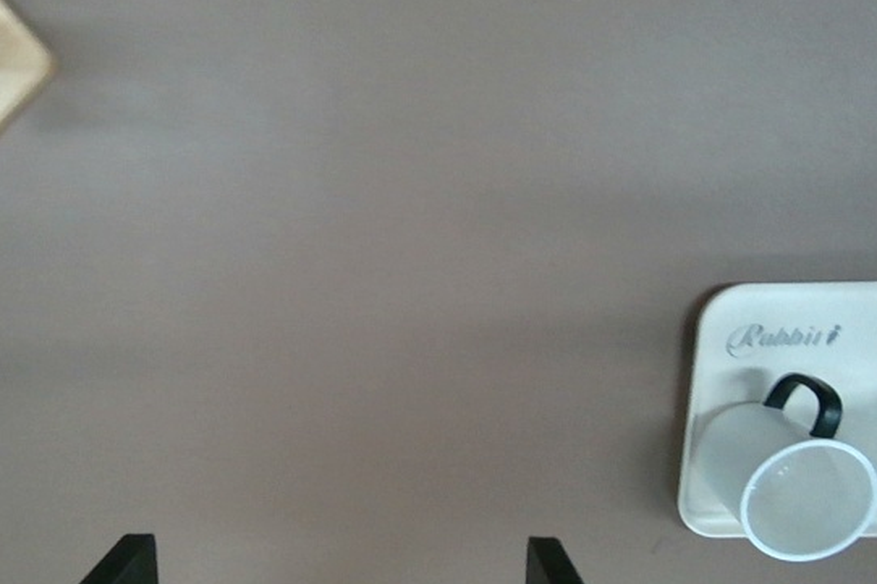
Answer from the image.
(1) Is the cup slimmer than 20 cm?
A: No
B: Yes
Solution: B
(2) Does the black handle have to move left or right to be centred horizontally in the picture?
A: right
B: left
Solution: B
(3) Choose right or left: which way should the cup move to be centred horizontally in this photo?
A: left
B: right
Solution: A
